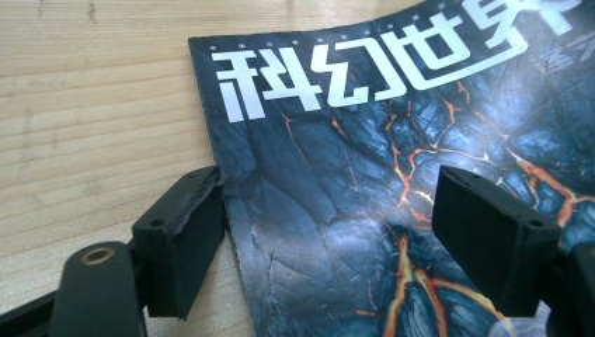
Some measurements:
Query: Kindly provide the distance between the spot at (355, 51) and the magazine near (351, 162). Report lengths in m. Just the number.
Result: 0.076
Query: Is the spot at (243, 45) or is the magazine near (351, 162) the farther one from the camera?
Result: spot at (243, 45)
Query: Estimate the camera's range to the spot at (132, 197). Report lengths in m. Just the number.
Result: 0.104
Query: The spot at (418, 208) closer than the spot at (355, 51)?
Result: Yes
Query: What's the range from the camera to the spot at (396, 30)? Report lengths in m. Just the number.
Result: 0.165
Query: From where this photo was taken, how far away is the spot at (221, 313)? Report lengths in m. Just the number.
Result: 0.090
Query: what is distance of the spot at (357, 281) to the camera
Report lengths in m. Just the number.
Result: 0.086
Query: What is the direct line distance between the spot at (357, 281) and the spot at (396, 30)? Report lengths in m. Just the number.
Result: 0.138
